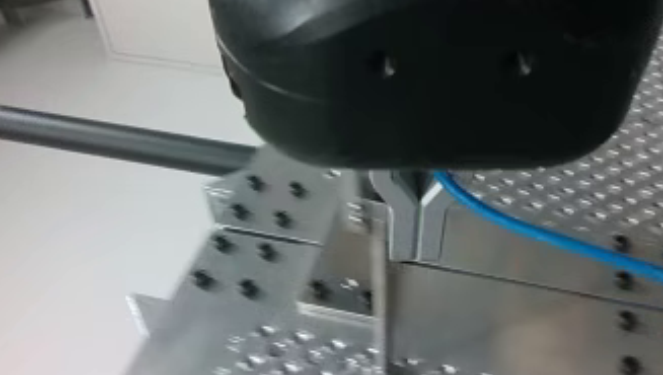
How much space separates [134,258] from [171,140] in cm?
88.5

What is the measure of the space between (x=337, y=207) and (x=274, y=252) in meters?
0.053

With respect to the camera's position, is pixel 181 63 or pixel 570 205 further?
pixel 181 63

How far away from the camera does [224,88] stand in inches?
69.83

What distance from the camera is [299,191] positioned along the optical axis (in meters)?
0.421

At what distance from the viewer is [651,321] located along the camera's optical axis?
0.335 meters

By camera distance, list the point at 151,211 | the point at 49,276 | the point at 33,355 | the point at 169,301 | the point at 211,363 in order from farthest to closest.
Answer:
the point at 151,211 → the point at 49,276 → the point at 33,355 → the point at 169,301 → the point at 211,363

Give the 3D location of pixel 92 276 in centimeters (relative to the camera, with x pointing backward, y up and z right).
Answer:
(-130.6, -18.5, -49.4)

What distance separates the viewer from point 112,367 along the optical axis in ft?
3.723

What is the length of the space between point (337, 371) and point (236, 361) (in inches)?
2.16

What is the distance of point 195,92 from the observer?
1.758m

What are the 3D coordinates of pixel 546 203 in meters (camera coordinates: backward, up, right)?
(-0.406, -0.011, 0.144)

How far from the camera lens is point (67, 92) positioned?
1.775 meters

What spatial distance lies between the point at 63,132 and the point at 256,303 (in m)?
0.280

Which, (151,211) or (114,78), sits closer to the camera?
(151,211)

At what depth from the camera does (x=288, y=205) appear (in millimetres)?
415

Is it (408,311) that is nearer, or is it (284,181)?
(408,311)

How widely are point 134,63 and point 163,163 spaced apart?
146.4cm

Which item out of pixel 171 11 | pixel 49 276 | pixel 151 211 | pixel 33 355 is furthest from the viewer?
pixel 171 11

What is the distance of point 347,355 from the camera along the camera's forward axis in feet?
1.076

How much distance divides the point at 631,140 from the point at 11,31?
2070mm

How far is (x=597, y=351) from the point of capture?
0.321m

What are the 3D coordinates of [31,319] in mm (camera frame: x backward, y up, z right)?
(-1240, -259, -586)
